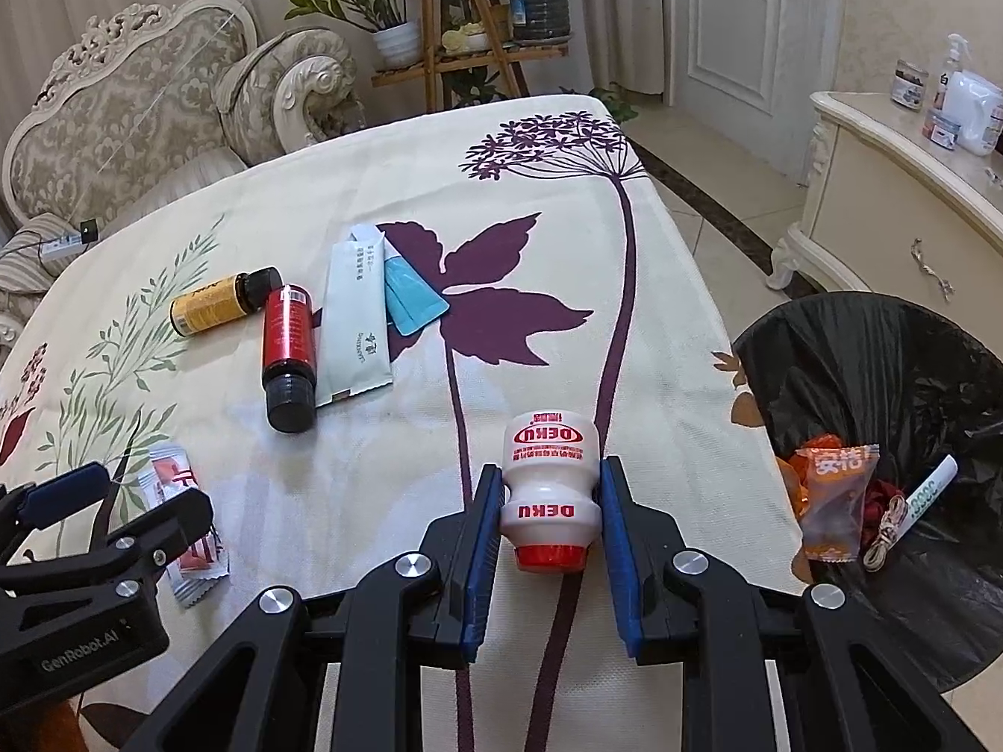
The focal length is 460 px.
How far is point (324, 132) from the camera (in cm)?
101.8
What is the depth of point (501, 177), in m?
0.259
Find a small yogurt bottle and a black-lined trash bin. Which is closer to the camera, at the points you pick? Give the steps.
Small yogurt bottle: at (550, 450), depth ≈ 10.9 cm
Black-lined trash bin: at (861, 366), depth ≈ 27.3 cm
Depths: 10.9 < 27.3
Closer: small yogurt bottle
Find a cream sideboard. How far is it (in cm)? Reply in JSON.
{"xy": [910, 218], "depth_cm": 59.6}
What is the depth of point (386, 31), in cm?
96.7
